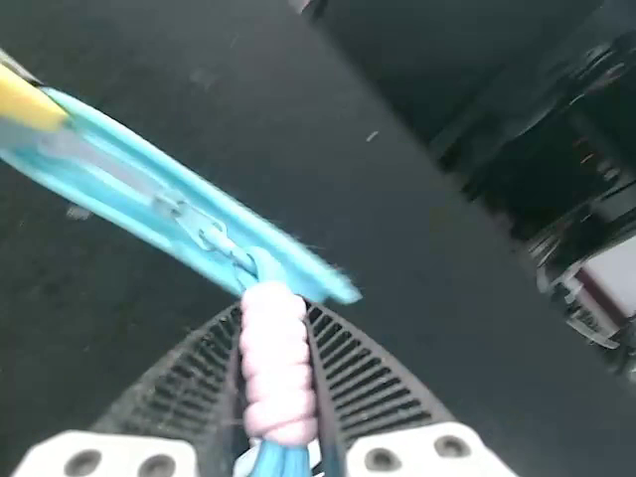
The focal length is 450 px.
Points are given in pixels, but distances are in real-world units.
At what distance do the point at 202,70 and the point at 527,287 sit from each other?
37.4 cm

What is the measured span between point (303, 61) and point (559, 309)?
364 millimetres

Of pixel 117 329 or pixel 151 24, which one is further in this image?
pixel 151 24

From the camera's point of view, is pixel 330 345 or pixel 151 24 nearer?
pixel 330 345

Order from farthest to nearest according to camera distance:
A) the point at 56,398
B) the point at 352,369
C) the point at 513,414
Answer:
the point at 513,414
the point at 56,398
the point at 352,369

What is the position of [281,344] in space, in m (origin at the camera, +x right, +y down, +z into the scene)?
(-0.007, 0.026, 0.106)

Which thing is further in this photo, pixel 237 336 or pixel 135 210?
pixel 135 210

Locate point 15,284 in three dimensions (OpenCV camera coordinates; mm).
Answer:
(-183, 32, 279)

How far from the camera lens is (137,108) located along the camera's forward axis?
1.247 ft

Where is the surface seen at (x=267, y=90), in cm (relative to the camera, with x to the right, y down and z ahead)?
(-4.4, -14.0, 44.7)

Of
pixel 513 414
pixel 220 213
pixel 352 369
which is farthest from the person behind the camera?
pixel 513 414

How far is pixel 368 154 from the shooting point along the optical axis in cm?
45.2

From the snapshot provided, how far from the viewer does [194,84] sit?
0.42m

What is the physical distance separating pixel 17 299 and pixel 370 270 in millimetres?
252

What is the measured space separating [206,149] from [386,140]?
191mm

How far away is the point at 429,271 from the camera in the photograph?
1.325 ft

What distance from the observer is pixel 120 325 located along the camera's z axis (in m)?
0.29

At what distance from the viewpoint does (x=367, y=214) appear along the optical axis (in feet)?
1.35

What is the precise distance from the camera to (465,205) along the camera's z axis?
465 mm

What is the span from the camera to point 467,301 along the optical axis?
0.40 m

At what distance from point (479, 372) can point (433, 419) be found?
0.32 m

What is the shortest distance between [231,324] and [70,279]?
0.23m

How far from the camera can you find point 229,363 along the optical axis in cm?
10.0
